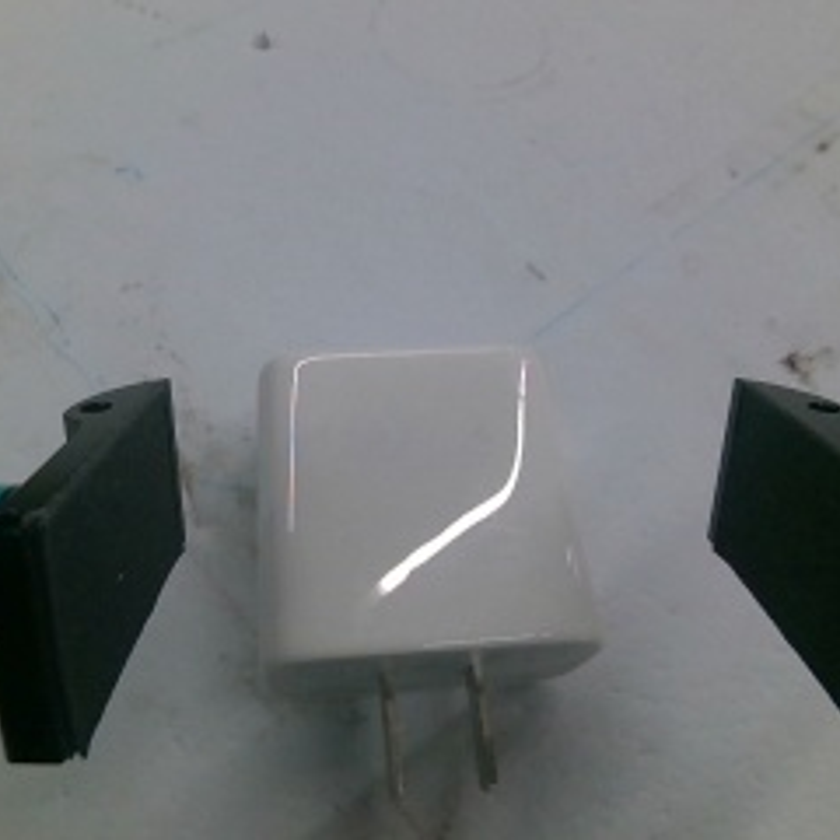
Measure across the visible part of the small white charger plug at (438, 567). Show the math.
True size: about 4.5 cm
Edge pixels: (260, 567), (579, 567)
Size in the image = 579 - 260 = 319 px
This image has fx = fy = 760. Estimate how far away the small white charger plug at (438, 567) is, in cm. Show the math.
Distance = focal length * true size / size in the image = 760 * 4.5 / 319 = 10.7 cm
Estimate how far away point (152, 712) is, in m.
0.12
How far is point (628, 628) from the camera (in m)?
0.13
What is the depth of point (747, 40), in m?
0.22
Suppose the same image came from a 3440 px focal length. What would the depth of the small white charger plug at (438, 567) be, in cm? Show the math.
Distance = focal length * true size / size in the image = 3440 * 4.5 / 319 = 48.5 cm
